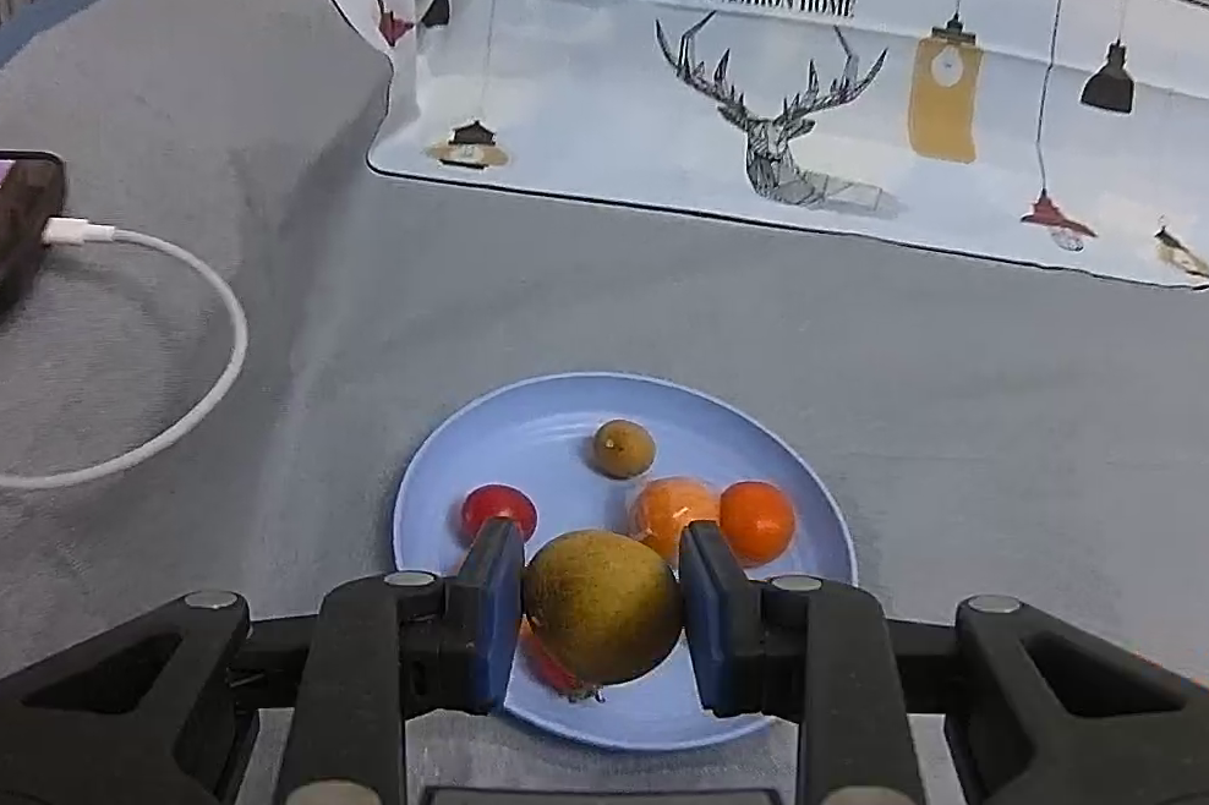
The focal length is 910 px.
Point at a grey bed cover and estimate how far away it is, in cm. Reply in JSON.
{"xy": [1123, 459], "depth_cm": 48.6}
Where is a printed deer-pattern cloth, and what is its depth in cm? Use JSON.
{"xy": [940, 116], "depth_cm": 72.0}
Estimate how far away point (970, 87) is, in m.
0.711
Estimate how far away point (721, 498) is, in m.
0.394
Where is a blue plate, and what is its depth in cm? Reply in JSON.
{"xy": [438, 483], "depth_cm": 38.2}
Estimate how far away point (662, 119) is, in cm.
69.6
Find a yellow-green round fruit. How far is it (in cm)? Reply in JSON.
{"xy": [603, 608], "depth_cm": 12.5}
